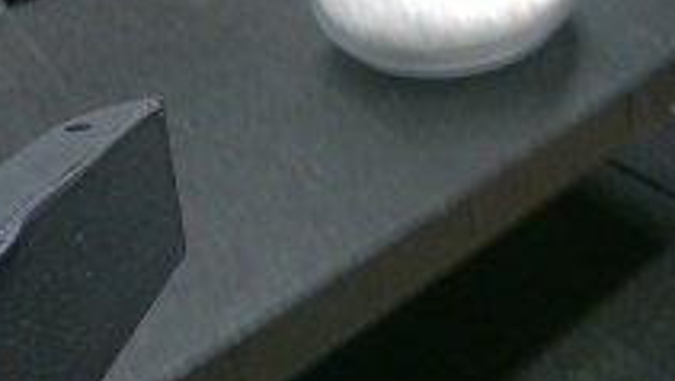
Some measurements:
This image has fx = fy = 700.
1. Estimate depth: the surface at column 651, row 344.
Maybe 26.1 centimeters.
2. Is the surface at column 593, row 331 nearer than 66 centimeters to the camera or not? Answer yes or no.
Yes
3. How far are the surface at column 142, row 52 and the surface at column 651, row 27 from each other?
Close to 14.6 centimeters.
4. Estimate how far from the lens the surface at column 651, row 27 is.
Approximately 15.7 centimeters.
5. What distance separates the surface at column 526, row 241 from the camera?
32.2 centimeters from the camera.
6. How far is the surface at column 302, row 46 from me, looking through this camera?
Roughly 19.4 centimeters from the viewpoint.
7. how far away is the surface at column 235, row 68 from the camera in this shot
Estimated at 19.3 centimeters.
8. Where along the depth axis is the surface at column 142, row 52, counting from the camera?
The depth is 21.7 centimeters.
